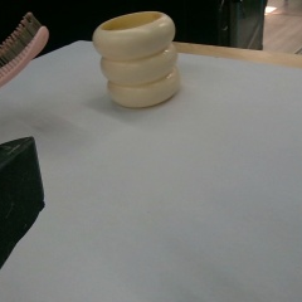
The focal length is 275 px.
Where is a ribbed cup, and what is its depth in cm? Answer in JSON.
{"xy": [139, 59], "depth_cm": 32.2}
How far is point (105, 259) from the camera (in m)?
0.195
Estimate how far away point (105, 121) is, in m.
0.350
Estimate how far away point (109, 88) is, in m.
0.370
